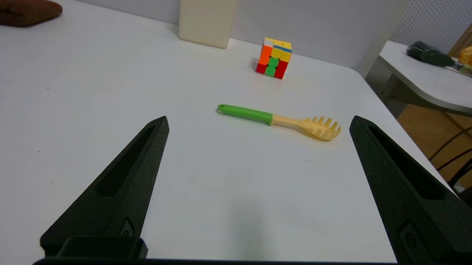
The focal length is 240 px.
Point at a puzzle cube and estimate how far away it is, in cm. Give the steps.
Pixel: (276, 52)
Edge pixels: (270, 76), (279, 40)
Span in the image = sqrt((279 - 270)**2 + (76 - 40)**2) = 37 px
Physical span ~ 7.1 cm
Distance = focal length * physical span / span in the image = 240 * 7.1 / 37 = 46.1 cm
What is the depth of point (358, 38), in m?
0.584
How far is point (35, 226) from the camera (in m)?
0.178
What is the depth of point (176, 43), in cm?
49.6
